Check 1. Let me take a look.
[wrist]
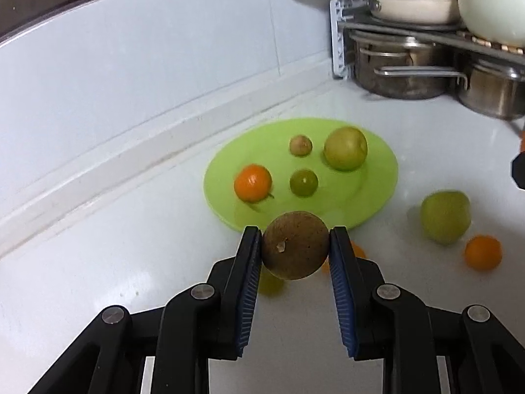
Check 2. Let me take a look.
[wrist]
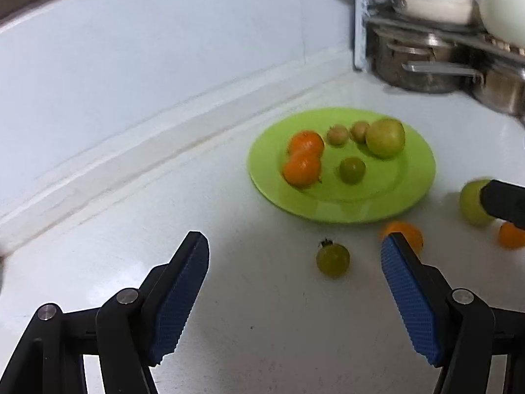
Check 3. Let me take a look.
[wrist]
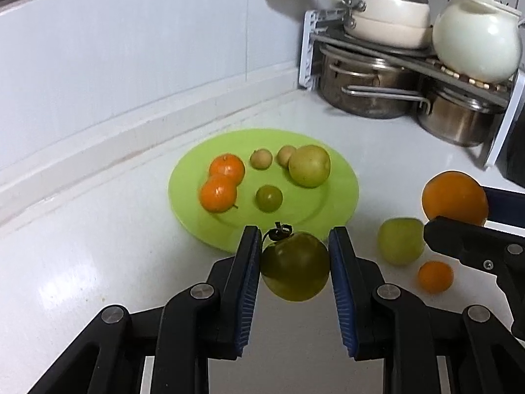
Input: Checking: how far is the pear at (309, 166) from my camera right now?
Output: 0.337 m
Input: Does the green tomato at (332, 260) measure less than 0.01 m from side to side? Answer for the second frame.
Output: No
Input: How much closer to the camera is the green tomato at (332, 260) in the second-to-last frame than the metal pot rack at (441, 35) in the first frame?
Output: 0.165 m
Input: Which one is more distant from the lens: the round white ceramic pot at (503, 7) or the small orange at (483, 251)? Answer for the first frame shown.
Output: The round white ceramic pot
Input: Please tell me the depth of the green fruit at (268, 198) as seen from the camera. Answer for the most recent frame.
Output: 0.311 m
